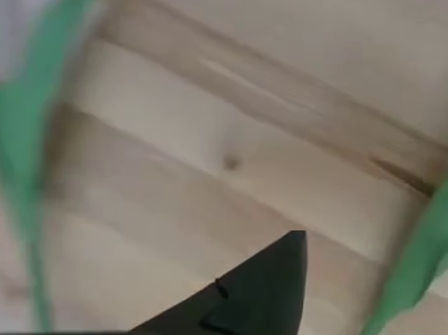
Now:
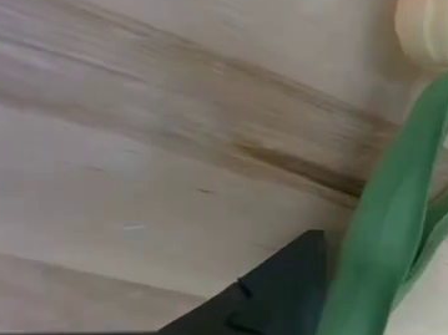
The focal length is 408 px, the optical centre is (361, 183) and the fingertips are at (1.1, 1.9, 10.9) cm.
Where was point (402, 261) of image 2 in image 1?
[447, 242]
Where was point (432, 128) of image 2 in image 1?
out of view
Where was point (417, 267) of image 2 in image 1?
out of view
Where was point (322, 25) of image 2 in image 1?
[427, 93]
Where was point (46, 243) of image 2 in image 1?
[263, 192]
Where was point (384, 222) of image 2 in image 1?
[445, 212]
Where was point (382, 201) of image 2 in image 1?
[442, 204]
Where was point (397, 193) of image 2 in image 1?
out of view
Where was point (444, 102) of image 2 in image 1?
out of view
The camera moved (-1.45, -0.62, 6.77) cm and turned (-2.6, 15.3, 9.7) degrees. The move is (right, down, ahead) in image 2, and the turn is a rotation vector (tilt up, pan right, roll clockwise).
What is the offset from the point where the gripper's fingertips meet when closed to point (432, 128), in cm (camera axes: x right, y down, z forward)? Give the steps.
Match in image 1: out of view, so can't triangulate
Estimated depth ≈ 9.2 cm
Right of the camera = (x - centre x) × depth / focal length = (432 - 361) × 9.2 / 408 = 1.6 cm
Down from the camera = (y - centre y) × depth / focal length = (128 - 183) × 9.2 / 408 = -1.2 cm
Offset = (right, down, depth) - fingertips = (1.6, -1.2, 9.2) - (1.1, 1.9, 10.9) = (0.5, -3.1, -1.7) cm
Between the fingers? no
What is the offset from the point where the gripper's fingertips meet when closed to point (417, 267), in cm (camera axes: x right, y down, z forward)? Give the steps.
Match in image 1: out of view, so can't triangulate
Estimated depth ≈ 10.7 cm
Right of the camera = (x - centre x) × depth / focal length = (417 - 361) × 10.7 / 408 = 1.5 cm
Down from the camera = (y - centre y) × depth / focal length = (267 - 183) × 10.7 / 408 = 2.2 cm
Offset = (right, down, depth) - fingertips = (1.5, 2.2, 10.7) - (1.1, 1.9, 10.9) = (0.4, 0.3, -0.2) cm
Between the fingers? yes
